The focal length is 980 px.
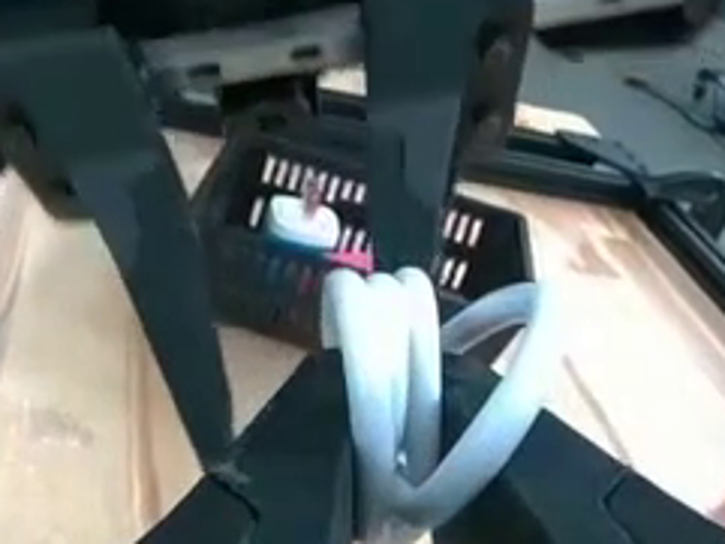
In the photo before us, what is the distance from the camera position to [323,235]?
17.83 inches

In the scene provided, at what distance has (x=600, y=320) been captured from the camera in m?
0.55

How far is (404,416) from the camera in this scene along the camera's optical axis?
0.10 m

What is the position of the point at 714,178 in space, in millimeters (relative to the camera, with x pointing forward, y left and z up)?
(698, -246, 66)

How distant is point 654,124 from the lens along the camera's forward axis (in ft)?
12.33

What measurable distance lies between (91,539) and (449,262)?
25.1 centimetres

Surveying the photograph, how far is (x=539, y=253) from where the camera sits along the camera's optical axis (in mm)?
598

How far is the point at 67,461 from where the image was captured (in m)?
0.34

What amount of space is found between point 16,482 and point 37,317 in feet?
0.32

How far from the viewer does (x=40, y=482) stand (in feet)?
1.08

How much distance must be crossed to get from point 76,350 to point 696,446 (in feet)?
0.94

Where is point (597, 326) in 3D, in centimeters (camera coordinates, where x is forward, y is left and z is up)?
(53.9, -12.6, -2.9)

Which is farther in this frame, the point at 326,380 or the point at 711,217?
the point at 711,217

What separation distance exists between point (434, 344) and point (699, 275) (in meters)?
0.56

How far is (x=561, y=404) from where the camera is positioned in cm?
46.4

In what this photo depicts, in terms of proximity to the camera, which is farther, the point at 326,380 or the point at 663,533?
the point at 326,380
